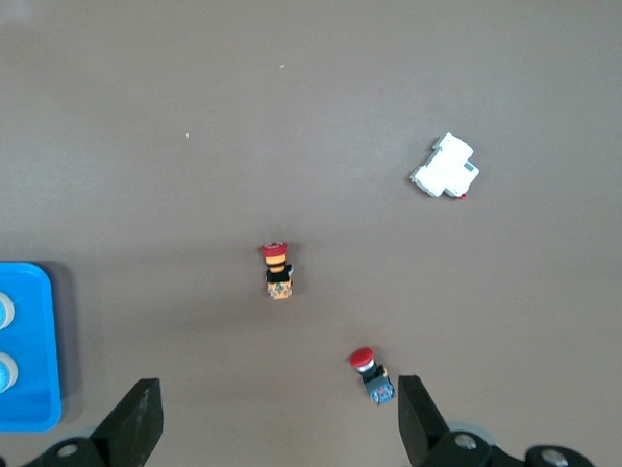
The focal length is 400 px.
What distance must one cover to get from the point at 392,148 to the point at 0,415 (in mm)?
730

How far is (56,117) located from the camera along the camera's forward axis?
579mm

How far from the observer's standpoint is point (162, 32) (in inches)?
22.09

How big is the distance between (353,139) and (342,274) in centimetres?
19.6

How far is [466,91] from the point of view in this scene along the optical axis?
1.832ft

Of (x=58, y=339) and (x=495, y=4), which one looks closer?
(x=495, y=4)

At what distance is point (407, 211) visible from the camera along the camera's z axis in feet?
1.91

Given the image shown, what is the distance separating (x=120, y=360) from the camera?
2.031 ft

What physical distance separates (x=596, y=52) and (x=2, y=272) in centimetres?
88.5

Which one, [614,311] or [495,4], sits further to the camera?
[614,311]

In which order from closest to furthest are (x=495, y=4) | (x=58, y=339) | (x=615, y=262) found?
1. (x=495, y=4)
2. (x=615, y=262)
3. (x=58, y=339)

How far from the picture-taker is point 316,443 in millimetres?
626

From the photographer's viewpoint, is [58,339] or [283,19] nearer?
[283,19]

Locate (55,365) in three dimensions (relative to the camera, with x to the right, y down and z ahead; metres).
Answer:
(-0.381, 0.197, 0.589)

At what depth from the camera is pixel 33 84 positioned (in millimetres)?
575

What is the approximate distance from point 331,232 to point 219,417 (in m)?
0.34

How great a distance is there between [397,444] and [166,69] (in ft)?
2.16

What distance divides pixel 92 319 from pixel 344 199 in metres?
0.43

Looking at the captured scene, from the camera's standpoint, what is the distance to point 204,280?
60.1 cm

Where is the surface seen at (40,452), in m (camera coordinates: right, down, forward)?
(-0.442, 0.358, 0.644)

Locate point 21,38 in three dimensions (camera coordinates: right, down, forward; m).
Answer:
(-0.413, -0.279, 0.568)

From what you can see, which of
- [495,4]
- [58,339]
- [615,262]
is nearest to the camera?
[495,4]

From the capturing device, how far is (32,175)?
1.934 feet
